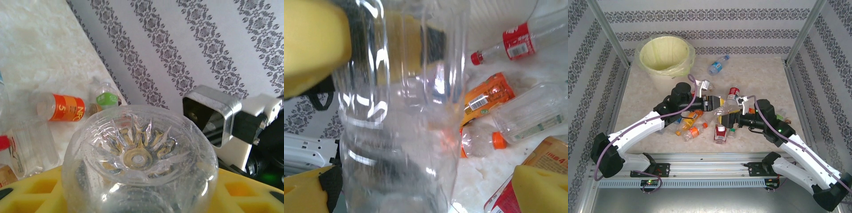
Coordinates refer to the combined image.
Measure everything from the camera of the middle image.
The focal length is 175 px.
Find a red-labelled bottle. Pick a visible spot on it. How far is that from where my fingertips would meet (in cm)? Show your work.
Where the fingertips would meet: at (427, 174), depth ≈ 9.3 cm
Red-labelled bottle: at (517, 42), depth ≈ 32.5 cm
Ahead = object depth - fingertip depth = 32.5 - 9.3 = 23.2 cm
Right of the fingertips ≈ 17.1 cm
Down from the fingertips ≈ -16.0 cm
Distance = √(ahead² + right² + down²) = √(23.2² + 17.1² + (-16.0)²) = 33.0 cm
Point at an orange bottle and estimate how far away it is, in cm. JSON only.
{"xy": [488, 95], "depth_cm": 31.6}
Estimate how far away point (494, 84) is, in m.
0.31
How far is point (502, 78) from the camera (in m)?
0.30
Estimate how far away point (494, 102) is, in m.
0.32
